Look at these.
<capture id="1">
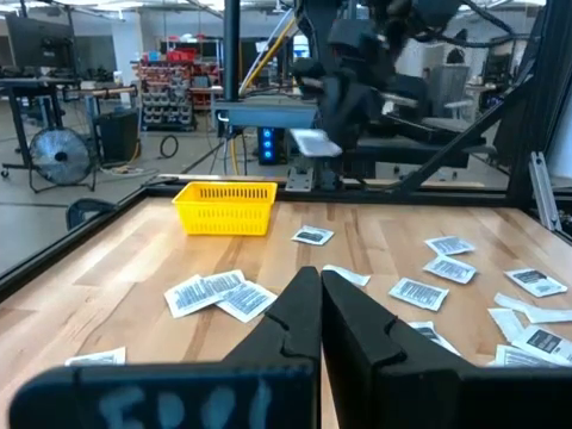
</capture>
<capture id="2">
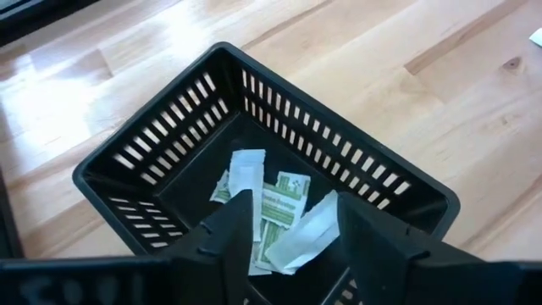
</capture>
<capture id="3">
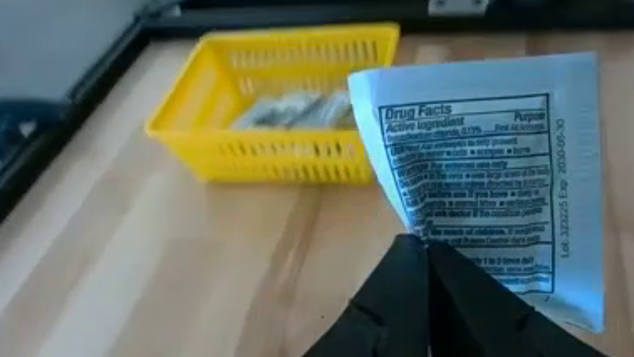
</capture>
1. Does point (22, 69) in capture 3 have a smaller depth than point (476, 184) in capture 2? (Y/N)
N
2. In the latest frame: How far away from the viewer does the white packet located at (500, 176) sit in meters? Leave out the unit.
0.10
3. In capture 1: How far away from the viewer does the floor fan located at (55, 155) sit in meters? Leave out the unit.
2.83
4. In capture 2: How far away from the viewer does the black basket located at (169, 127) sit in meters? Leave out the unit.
0.17
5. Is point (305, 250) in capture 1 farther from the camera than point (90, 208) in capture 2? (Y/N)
Y
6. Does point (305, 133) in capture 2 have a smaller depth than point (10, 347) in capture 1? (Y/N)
Y
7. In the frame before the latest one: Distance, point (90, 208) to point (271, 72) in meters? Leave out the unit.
0.15
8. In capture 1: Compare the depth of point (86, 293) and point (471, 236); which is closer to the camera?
point (86, 293)
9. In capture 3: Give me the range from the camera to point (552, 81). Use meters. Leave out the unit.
0.10
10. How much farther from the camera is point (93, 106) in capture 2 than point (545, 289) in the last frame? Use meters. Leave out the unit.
0.11
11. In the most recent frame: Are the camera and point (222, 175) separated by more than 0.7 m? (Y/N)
N
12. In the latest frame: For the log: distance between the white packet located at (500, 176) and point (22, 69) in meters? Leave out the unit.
2.69
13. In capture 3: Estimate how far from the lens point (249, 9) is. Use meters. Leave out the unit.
0.56
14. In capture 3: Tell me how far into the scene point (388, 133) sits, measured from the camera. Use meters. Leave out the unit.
0.10
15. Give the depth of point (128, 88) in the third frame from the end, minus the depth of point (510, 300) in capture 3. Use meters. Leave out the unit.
3.51
